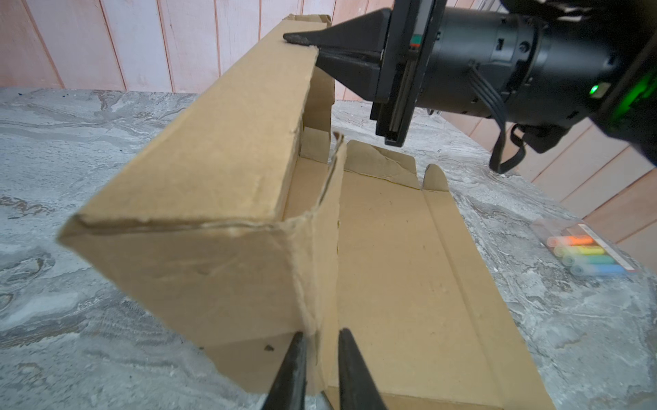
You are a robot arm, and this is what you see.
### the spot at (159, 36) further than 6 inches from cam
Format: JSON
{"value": true}

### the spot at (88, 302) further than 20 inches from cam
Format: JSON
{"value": false}

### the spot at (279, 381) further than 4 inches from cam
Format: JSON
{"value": false}

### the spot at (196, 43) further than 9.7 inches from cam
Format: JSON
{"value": true}

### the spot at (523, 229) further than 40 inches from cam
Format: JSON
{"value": false}

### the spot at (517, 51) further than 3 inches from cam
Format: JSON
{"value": true}

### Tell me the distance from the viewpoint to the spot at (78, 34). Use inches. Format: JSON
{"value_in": 12.1}

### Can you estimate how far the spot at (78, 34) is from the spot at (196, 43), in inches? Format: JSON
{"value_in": 5.6}

